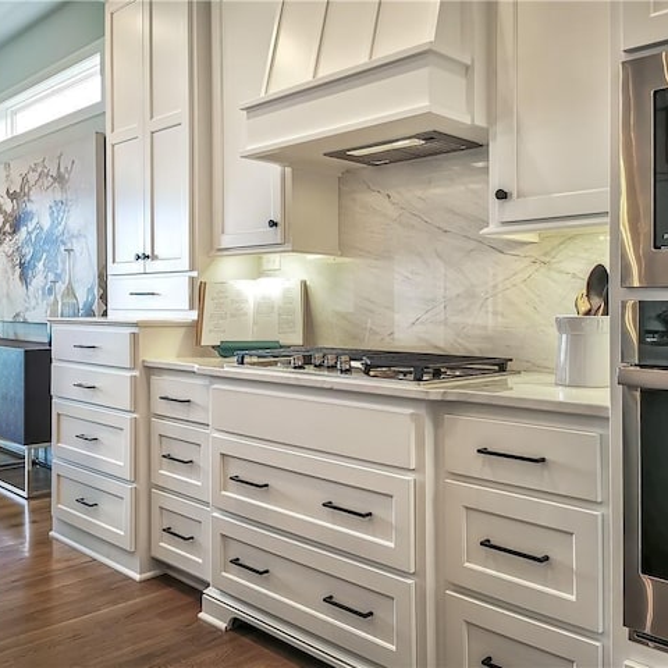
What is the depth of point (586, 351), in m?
2.027
